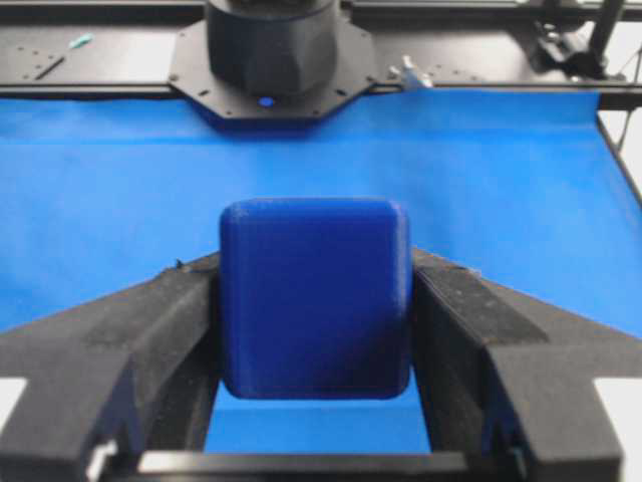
Input: Who's closer to the camera, the surface at (285, 416) or the surface at (43, 153)?
Output: The surface at (285, 416).
Input: Depth of the surface at (94, 296) from the viewer, in mm?
Output: Approximately 461 millimetres.
Input: Along the viewing direction, how far away is the surface at (309, 308), in mm?
Output: Approximately 128 millimetres.
